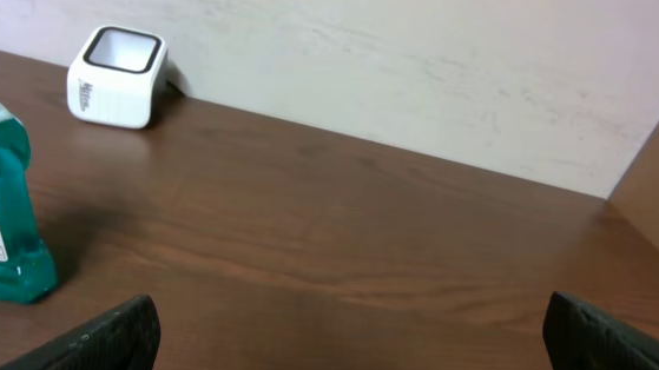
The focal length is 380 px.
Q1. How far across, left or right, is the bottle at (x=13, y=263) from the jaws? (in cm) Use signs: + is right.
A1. -19.7

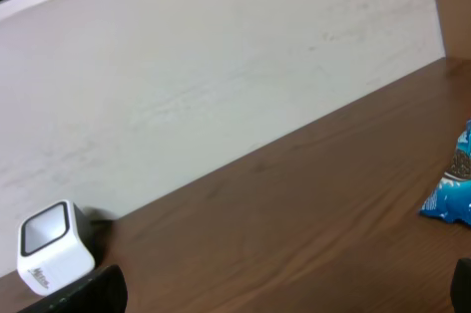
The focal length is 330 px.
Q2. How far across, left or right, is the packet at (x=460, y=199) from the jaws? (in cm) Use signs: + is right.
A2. 16.4

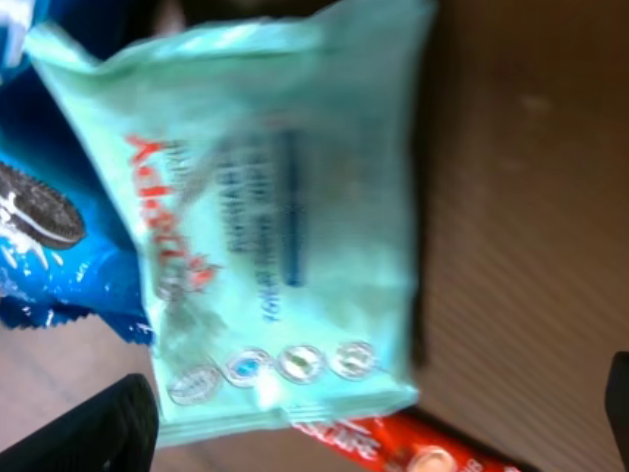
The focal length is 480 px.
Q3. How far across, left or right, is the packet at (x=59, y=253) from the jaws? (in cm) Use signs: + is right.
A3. -8.0

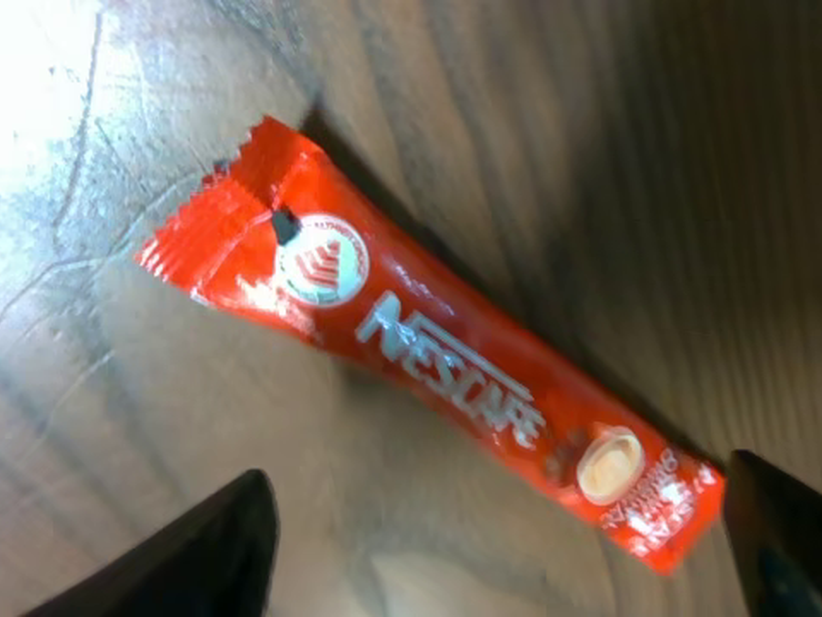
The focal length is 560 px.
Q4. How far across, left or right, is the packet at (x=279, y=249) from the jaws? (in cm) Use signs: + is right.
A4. -3.4

